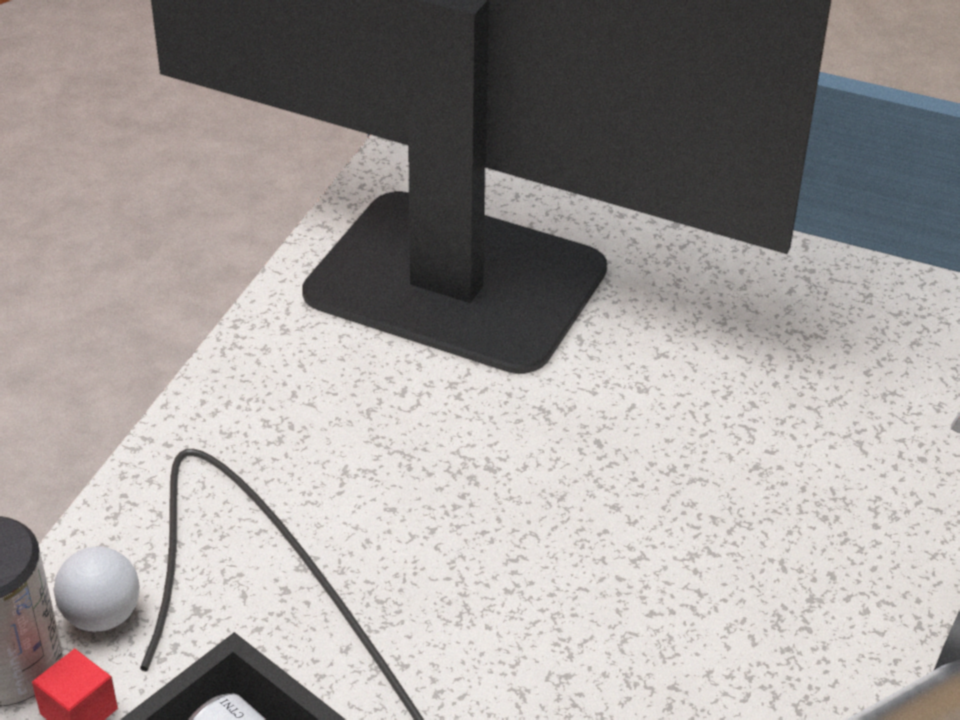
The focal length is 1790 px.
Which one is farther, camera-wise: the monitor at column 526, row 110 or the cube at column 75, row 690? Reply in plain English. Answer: The more distant is the monitor.
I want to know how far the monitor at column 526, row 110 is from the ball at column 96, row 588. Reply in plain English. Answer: About 1.6 feet.
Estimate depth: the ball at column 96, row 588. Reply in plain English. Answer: Its depth is about 3.9 feet.
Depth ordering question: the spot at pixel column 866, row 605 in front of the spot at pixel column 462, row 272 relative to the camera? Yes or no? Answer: Yes
